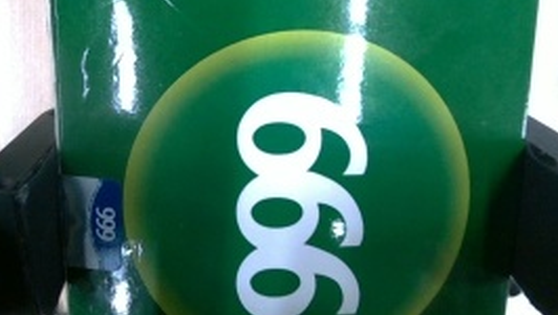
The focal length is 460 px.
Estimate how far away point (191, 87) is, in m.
0.071
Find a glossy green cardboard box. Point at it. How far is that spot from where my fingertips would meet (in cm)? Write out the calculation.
Where the fingertips would meet: pixel (276, 124), depth ≈ 11.2 cm
Glossy green cardboard box: pixel (294, 55), depth ≈ 7.1 cm
Ahead = object depth − fingertip depth = 7.1 − 11.2 = -4.1 cm
Right of the fingertips ≈ 0.0 cm
Down from the fingertips ≈ -1.3 cm
Total distance = √(ahead² + right² + down²) = √((-4.1)² + 0.0² + (-1.3)²) = 4.3 cm
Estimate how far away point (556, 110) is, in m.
0.292
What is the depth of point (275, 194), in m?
0.074
